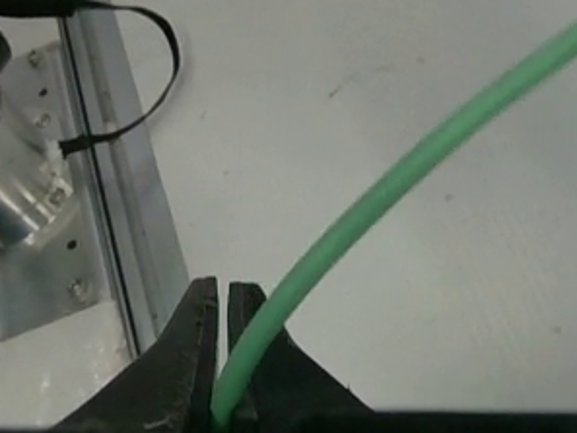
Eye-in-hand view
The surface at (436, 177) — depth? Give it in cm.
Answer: Looks like 41.7 cm.
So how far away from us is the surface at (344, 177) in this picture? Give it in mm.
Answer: I'd estimate 428 mm.
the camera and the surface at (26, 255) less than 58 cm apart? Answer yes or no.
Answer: yes
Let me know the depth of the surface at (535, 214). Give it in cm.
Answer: Roughly 39.7 cm from the viewpoint.
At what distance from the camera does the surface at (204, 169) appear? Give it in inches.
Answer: That's 17.7 in.
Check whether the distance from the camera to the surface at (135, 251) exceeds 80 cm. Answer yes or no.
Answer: no
